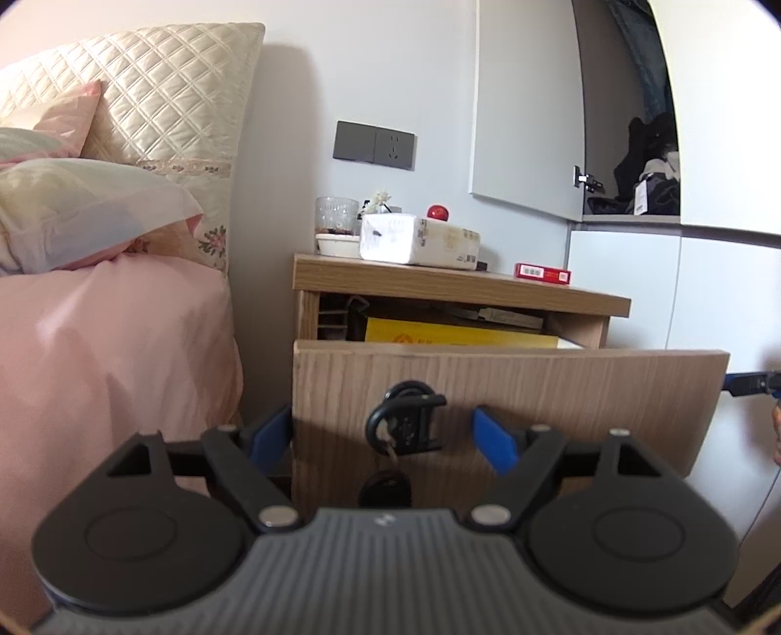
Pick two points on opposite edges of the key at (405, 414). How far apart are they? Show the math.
Physical span ≈ 2.9 cm
Endpoints: (401, 455), (409, 380)
Span in pixels = √((409 - 401)² + (455 - 380)²) = 75 px
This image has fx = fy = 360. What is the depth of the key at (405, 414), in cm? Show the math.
Depth = focal length × physical span / span in pixels = 360 × 2.9 / 75 = 13.9 cm
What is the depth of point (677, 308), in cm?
56.1
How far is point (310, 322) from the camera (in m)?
0.320
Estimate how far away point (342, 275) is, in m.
0.290
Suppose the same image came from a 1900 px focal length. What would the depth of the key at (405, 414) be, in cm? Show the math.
Depth = focal length × physical span / span in pixels = 1900 × 2.9 / 75 = 73.5 cm
